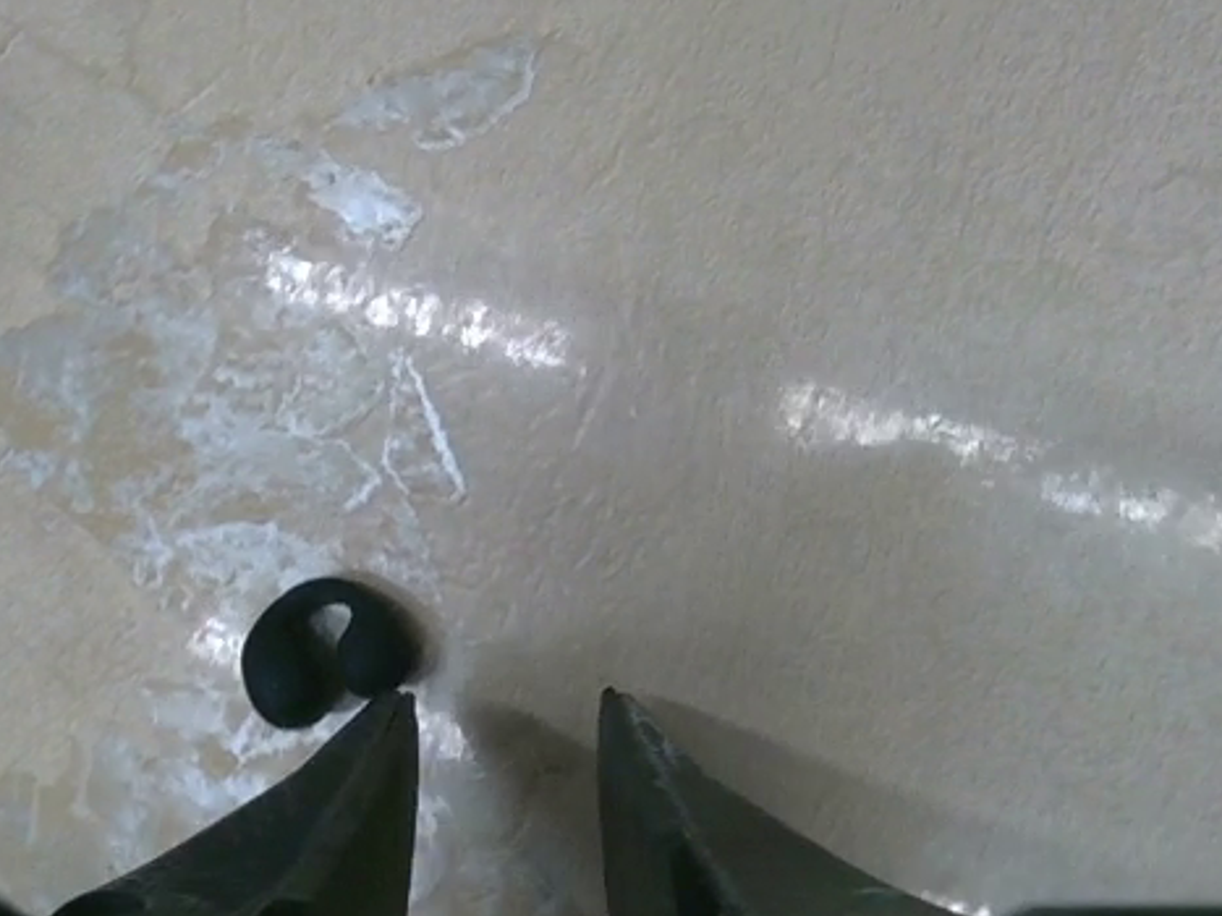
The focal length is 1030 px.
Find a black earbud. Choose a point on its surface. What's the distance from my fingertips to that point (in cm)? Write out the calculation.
Where the fingertips would meet: pixel (503, 716), depth ≈ 14.9 cm
Black earbud: pixel (296, 679), depth ≈ 16.4 cm
Ahead = object depth − fingertip depth = 16.4 − 14.9 = 1.5 cm
Right of the fingertips ≈ -3.3 cm
Down from the fingertips ≈ -0.4 cm
Straight-line distance = √(ahead² + right² + down²) = √(1.5² + (-3.3)² + (-0.4)²) = 3.6 cm
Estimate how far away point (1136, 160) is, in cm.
13.0
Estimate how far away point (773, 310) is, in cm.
14.5
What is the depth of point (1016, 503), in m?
0.137
